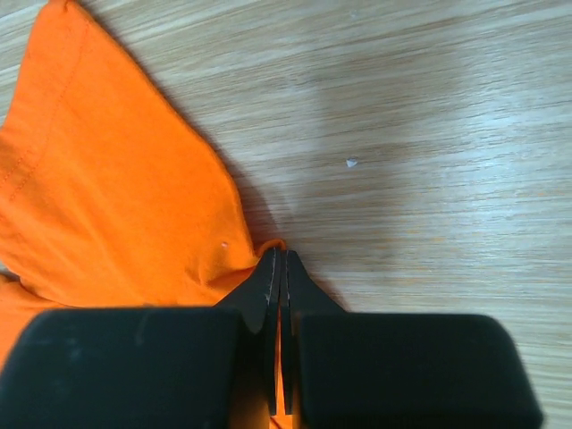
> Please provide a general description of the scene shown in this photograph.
A piece of bright orange fabric lies on a pale surface with a wood-grain pattern, occupying much of the left side of the view. Black gripper fingers extend from the bottom edge, and their tips meet at a fold of the fabric. The right side of the surface is mostly bare, apart from a few tiny pale specks.
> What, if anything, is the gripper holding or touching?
A fold of orange cloth
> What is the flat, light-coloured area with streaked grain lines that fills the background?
It is a surface with a wood-grain appearance, such as a tabletop or a floor.
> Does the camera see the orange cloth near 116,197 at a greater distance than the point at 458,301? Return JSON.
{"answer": true}
